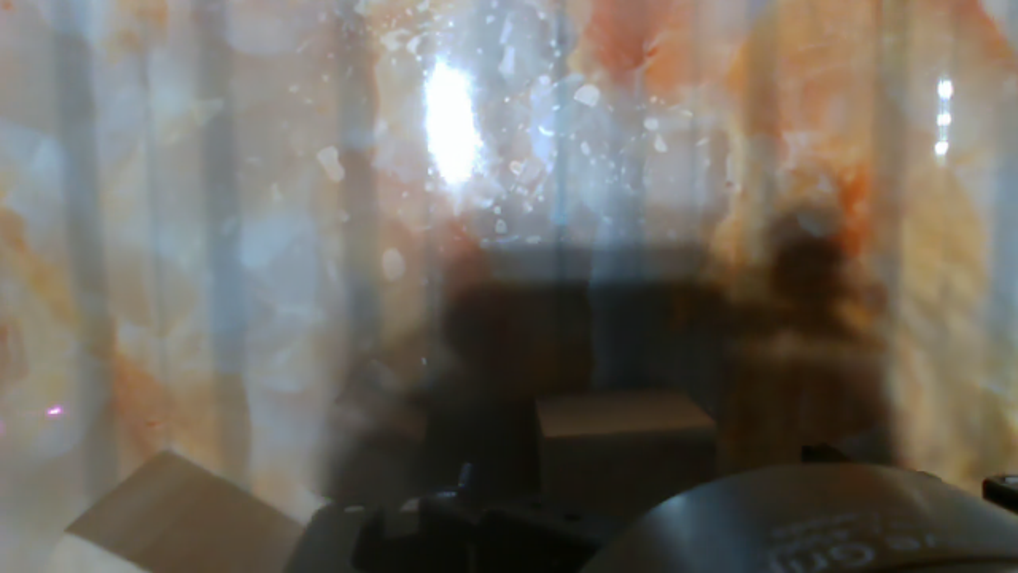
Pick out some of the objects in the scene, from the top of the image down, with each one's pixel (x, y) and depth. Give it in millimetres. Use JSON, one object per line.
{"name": "brown cardboard box", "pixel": [621, 454], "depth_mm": 208}
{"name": "brown cardboard box", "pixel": [172, 514], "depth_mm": 219}

